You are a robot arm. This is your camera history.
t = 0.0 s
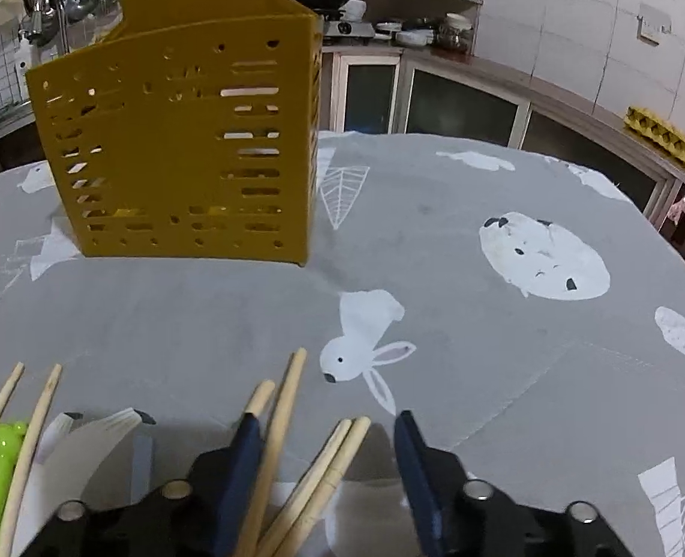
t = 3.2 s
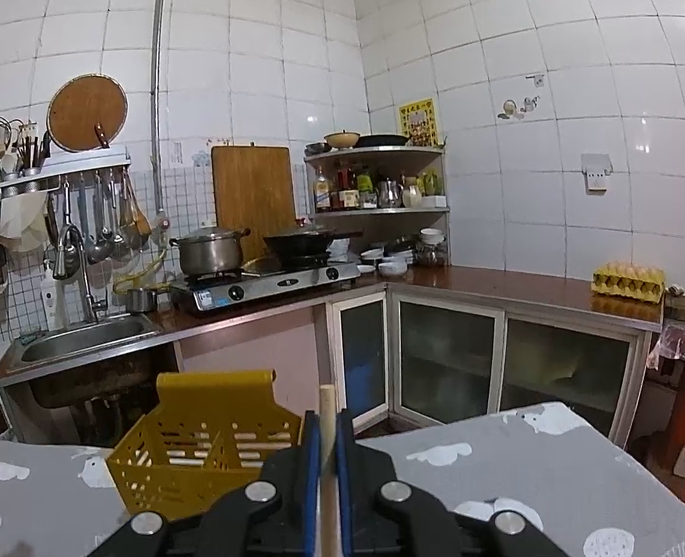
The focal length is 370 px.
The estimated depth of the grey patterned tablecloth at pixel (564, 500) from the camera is 284 millimetres.
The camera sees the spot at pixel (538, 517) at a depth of 270 millimetres.
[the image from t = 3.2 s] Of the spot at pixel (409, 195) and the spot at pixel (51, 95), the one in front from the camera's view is the spot at pixel (51, 95).
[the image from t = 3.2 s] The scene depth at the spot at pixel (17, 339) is 1031 millimetres.
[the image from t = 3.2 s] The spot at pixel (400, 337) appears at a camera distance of 1592 millimetres.
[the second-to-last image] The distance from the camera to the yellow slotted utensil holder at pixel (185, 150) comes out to 159 millimetres.
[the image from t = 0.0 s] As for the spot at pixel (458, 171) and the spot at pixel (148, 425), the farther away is the spot at pixel (458, 171).
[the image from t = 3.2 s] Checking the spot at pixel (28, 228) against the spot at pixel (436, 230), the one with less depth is the spot at pixel (28, 228).
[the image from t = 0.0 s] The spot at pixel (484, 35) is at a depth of 1443 millimetres.
